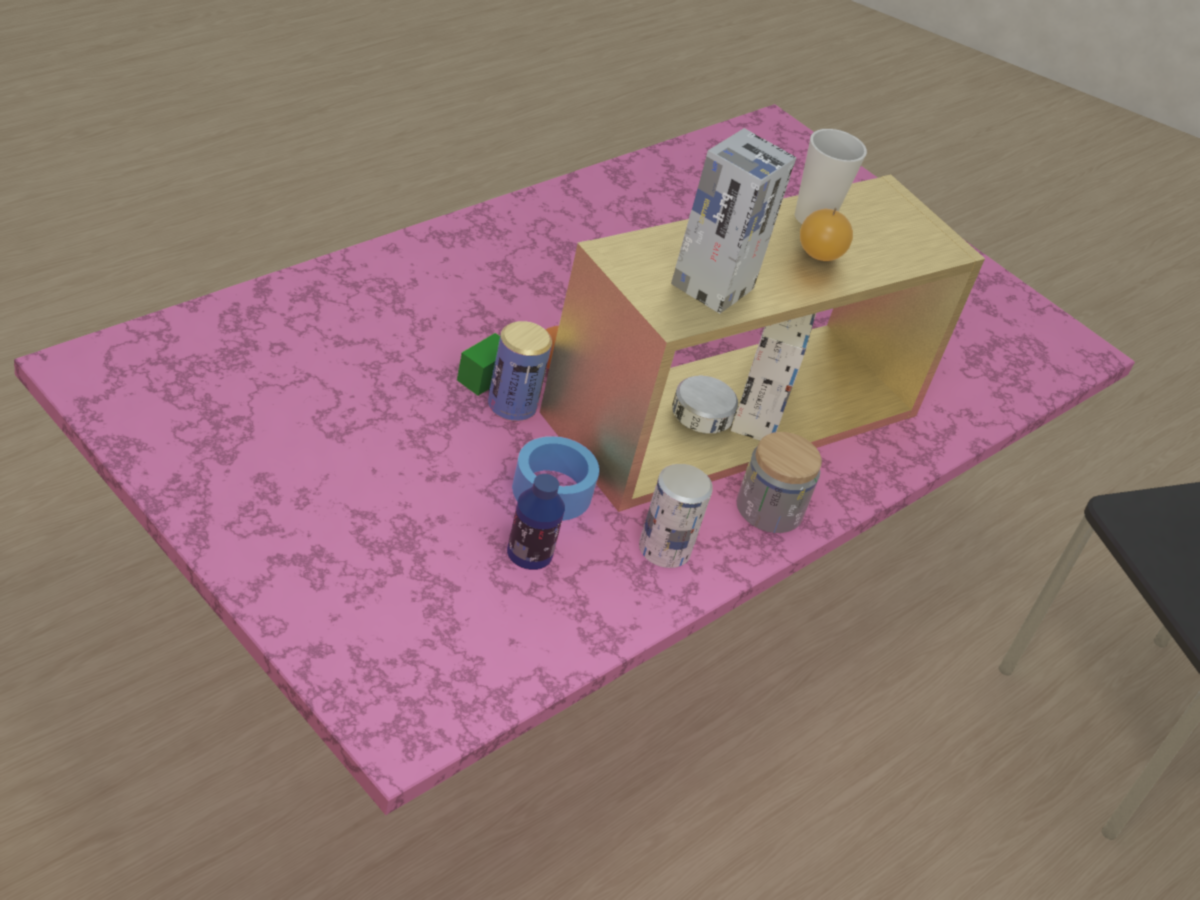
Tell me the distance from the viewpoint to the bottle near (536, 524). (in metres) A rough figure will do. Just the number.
1.9
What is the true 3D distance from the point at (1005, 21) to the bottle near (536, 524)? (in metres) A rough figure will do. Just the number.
3.7
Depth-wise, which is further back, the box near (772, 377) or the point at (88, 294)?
point at (88, 294)
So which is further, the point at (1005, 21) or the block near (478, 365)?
point at (1005, 21)
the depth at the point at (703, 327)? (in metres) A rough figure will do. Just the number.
1.9
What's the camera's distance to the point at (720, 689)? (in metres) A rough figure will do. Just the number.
3.0
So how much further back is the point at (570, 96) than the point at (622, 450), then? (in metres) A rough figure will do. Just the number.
2.4
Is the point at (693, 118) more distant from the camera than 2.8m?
yep
